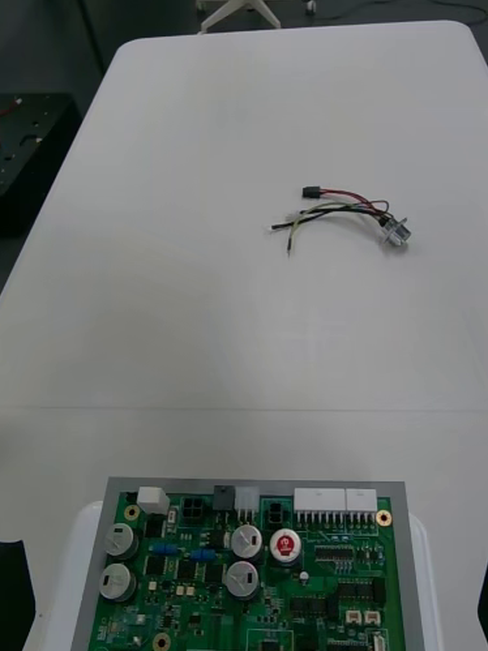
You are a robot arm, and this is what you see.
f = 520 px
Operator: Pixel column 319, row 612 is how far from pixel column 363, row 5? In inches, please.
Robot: Roughly 123.7 inches
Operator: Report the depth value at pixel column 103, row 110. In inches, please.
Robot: Roughly 36.7 inches
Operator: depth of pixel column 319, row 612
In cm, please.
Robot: Roughly 28.4 centimeters
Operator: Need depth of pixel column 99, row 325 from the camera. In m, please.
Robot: Roughly 0.623 meters
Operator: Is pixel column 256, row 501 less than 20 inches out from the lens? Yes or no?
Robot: Yes
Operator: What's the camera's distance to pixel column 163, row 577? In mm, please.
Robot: Roughly 305 millimeters
